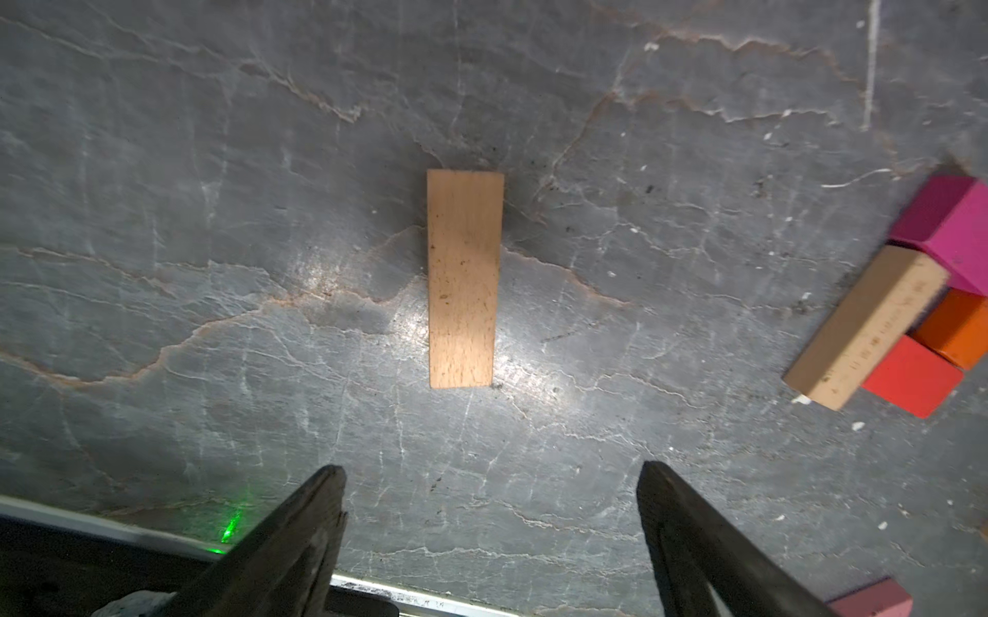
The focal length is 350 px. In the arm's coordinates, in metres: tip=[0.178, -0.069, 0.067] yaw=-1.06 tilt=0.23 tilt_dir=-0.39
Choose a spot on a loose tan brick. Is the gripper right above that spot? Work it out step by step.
Loose tan brick: pixel (463, 278)
Spot straight below the gripper: (472, 393)
Offset right in the image ≈ -0.002 m
Offset up in the image ≈ 0.045 m
Image right, in the arm's axes = (cos(yaw), sin(yaw)) = (cos(-1.06), sin(-1.06)) = (0.489, -0.872)
Image up, in the arm's axes = (-sin(yaw), cos(yaw)) = (0.872, 0.489)
Move = offset right × image right + offset up × image up = -0.002 × (0.489, -0.872) + 0.045 × (0.872, 0.489) = (0.038, 0.024) m
Goal = tip + move = (0.178, -0.069) + (0.038, 0.024) = (0.216, -0.045) m
Length of the move = √(0.038² + 0.024²) = 0.045 m
Lined up (within 0.02 m)? 0.045 ≥ 0.02, so no
